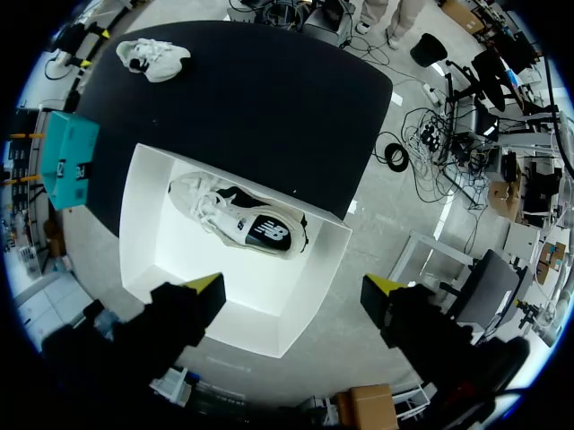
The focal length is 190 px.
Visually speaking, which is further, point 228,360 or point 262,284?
point 228,360

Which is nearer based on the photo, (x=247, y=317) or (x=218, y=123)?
(x=218, y=123)

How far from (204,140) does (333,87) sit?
1.014 ft

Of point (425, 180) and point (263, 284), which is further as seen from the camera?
point (425, 180)

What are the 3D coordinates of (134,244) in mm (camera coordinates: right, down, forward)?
(-333, 71, 296)

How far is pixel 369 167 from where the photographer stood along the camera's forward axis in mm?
1152

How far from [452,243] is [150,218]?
2.111 metres

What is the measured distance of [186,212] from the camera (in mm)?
316

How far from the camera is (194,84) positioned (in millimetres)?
334

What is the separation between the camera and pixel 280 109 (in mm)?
357

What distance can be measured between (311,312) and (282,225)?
0.550ft

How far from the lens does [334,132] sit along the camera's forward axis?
0.368 metres

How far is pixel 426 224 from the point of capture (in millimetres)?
1242

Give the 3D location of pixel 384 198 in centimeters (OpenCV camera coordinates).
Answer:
(64.3, -8.6, 119.3)

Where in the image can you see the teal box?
(68, 161)

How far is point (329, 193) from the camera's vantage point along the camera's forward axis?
1.281 feet

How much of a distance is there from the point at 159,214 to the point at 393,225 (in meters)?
1.365

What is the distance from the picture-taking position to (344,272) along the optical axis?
127.8cm
